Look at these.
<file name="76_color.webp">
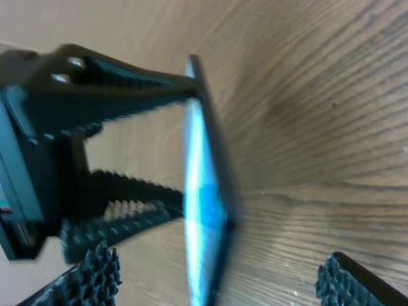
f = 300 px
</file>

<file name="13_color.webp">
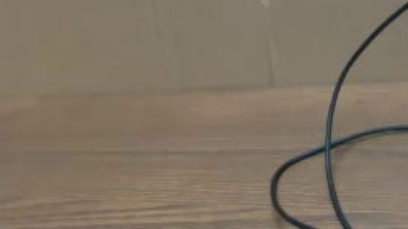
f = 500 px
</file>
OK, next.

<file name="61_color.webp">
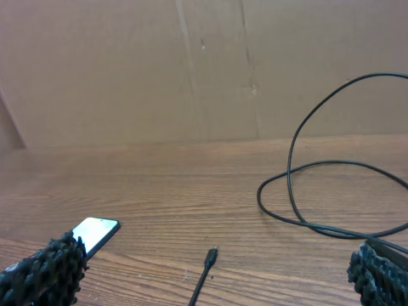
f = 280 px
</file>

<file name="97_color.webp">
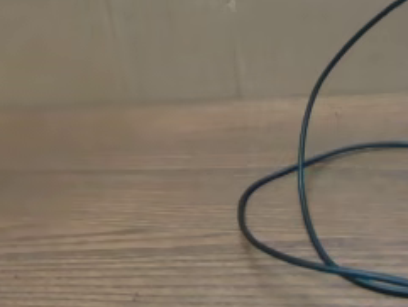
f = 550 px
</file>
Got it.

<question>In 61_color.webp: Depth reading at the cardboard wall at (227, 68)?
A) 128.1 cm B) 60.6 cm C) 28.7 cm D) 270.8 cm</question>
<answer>B</answer>
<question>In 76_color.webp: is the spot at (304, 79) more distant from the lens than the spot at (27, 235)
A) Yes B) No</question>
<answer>A</answer>
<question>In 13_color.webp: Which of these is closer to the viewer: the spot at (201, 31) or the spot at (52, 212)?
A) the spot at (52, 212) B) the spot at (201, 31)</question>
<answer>A</answer>
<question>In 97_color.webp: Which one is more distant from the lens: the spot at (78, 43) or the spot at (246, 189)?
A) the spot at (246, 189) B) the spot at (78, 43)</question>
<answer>B</answer>
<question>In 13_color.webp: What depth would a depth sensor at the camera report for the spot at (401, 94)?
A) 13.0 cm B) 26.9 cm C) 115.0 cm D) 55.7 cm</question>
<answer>D</answer>
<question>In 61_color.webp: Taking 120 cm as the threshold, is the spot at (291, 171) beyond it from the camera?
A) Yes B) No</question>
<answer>B</answer>
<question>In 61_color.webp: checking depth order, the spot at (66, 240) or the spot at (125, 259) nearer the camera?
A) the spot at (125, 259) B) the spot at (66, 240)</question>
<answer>B</answer>
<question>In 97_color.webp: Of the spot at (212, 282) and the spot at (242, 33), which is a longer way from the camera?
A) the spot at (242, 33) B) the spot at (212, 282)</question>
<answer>A</answer>
